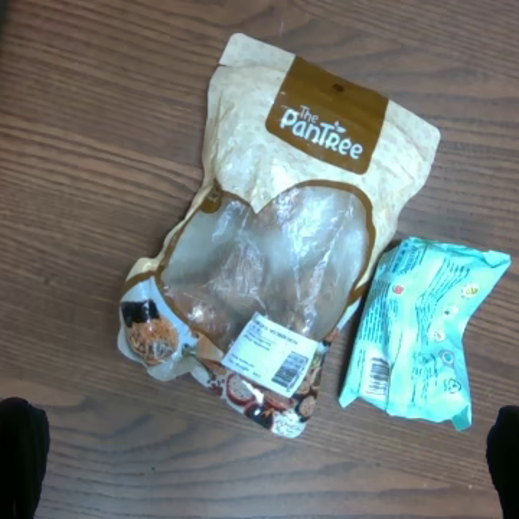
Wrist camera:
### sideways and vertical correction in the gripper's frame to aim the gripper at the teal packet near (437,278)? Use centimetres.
Shift 10.6 cm right and 6.3 cm down.

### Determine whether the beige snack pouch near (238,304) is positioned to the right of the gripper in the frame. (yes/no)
no

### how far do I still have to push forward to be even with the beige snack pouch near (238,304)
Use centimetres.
16.4 cm along the approach axis.

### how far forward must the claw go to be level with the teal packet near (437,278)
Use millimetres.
Close to 181 mm.

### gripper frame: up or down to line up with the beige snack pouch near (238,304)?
It's down.

